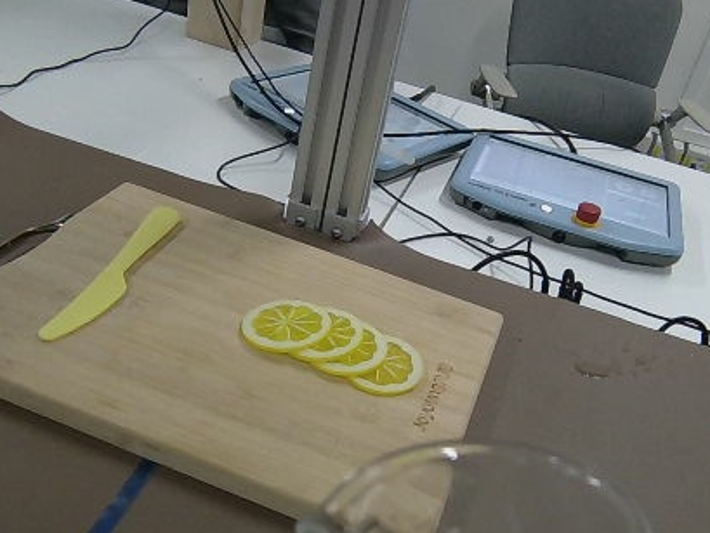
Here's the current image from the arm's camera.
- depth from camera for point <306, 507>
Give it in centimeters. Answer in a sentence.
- I'd estimate 43.4 cm.
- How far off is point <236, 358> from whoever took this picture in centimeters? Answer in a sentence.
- The camera is 51.5 cm from point <236, 358>.
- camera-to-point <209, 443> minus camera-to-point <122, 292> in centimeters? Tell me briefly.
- Around -9.4 cm, I think.
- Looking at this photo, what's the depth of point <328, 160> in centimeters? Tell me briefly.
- Around 64.6 cm.
